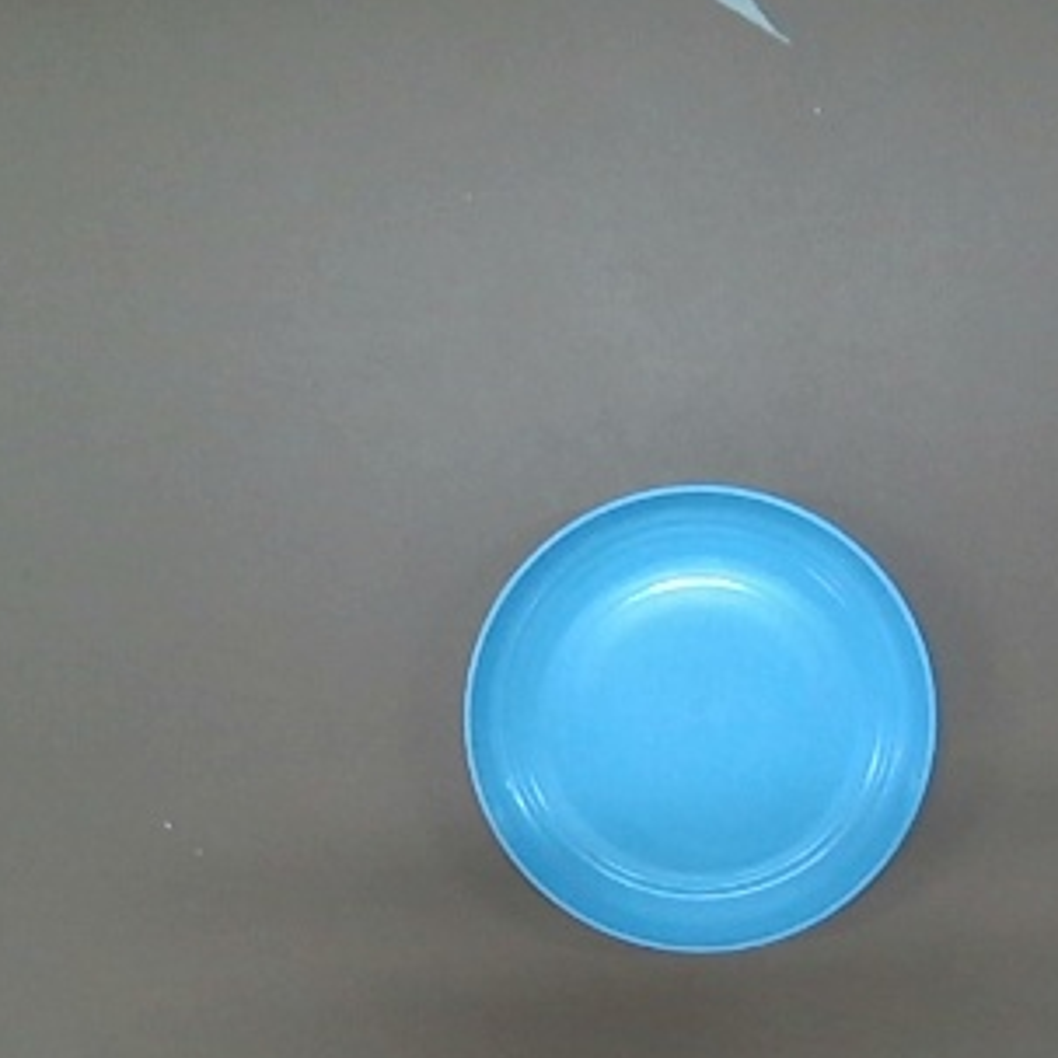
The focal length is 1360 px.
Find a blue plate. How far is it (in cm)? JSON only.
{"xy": [703, 721], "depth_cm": 58.1}
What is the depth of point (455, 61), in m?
0.563
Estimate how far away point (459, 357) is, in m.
0.576
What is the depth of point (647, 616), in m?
0.577
